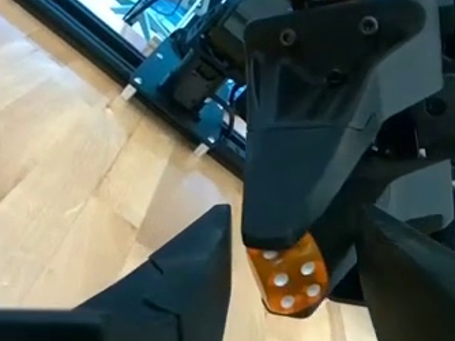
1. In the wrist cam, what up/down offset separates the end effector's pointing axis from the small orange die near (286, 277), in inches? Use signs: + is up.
-0.3
